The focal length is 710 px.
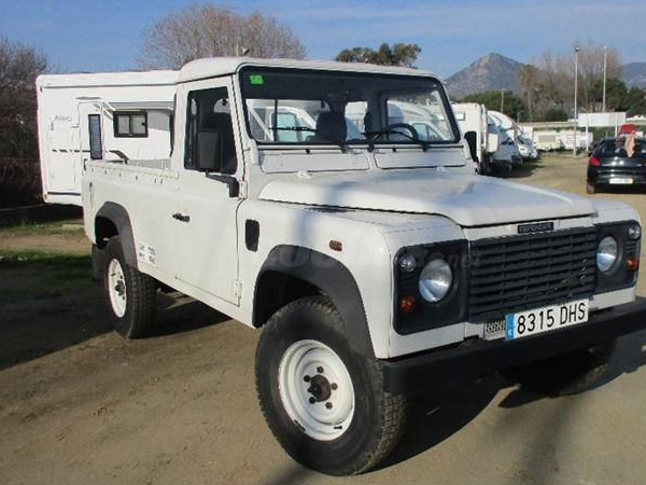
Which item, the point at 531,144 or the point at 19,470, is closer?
the point at 19,470

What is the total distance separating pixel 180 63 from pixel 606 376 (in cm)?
2222

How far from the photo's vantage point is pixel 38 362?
226 inches

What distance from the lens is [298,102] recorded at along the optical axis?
4686 millimetres

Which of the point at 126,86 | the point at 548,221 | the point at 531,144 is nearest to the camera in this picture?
the point at 548,221

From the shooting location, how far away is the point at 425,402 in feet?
15.3

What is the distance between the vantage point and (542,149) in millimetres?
54022

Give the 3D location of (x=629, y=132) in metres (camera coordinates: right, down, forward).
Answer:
(9.42, -3.40, 21.37)

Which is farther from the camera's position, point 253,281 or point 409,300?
point 253,281

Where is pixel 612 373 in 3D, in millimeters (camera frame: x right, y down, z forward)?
(2126, 963, 5100)

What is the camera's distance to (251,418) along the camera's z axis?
4481mm

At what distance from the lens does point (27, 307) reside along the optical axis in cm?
748

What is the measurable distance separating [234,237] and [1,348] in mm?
2949

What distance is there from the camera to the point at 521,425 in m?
4.28

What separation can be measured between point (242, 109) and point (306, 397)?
1.84 meters

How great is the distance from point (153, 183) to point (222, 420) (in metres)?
2.04

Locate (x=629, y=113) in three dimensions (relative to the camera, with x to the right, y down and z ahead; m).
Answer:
(33.87, -14.24, 76.80)

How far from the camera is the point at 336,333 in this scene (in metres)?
3.43

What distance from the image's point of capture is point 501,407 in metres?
4.56

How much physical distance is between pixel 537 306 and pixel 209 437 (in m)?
2.06

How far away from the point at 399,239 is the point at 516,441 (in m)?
1.67

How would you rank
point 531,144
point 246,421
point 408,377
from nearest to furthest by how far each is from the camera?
point 408,377 < point 246,421 < point 531,144

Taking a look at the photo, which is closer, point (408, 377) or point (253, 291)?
point (408, 377)
